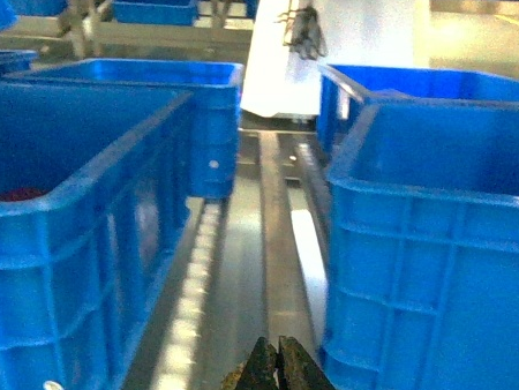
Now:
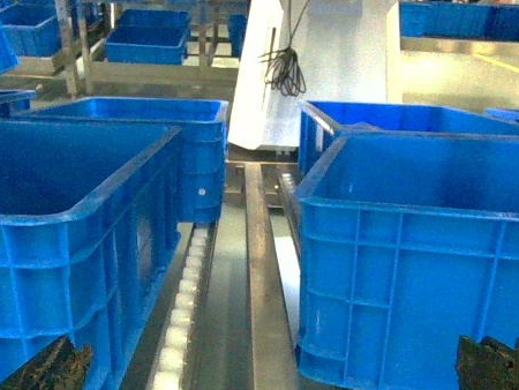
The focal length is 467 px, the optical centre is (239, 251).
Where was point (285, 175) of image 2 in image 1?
[302, 146]
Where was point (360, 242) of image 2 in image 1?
[407, 236]
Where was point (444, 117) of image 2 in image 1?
[479, 83]
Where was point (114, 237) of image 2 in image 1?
[110, 221]
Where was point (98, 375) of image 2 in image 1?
[91, 386]
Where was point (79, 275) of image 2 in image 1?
[64, 274]
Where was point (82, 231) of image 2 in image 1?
[67, 221]
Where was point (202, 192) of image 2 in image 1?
[213, 163]
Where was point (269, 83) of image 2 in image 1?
[286, 45]
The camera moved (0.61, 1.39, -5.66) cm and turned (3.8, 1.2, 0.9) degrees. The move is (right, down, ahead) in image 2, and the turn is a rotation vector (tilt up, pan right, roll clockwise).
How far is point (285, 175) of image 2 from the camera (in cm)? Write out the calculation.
Match in image 1: (302, 146)
Lens distortion: small
Corrected for the turn = (302, 146) rotated by (-3.8, -1.2, -0.9) degrees = (290, 177)
Shift in x = 290 − 285 = 5 px, too small to triangulate
Depth ≈ 106.7 cm
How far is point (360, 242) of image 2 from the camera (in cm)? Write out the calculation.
Match in image 1: (407, 236)
Lens distortion: small
Corrected for the turn = (407, 236) rotated by (-3.8, -1.2, -0.9) degrees = (396, 264)
Shift in x = 396 − 360 = 36 px
Pixels from centre = 396 − 239 = 157 px
Depth = (focal length × move right − pixels from centre × move ahead) ÷ shift = (467 × 0.61 − 157 × (-5.66)) ÷ 36 = (284.87 − (-888.62)) ÷ 36 = 1173.49 ÷ 36 = 32.6 cm
